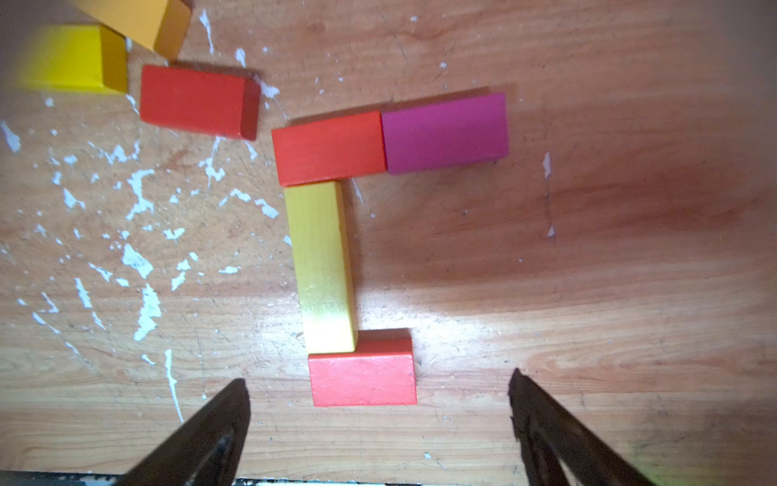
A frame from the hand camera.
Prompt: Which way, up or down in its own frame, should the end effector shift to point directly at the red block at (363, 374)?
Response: down

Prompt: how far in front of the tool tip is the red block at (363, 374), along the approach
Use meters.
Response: 0.042

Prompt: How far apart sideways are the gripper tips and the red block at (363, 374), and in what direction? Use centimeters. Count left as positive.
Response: 1.1

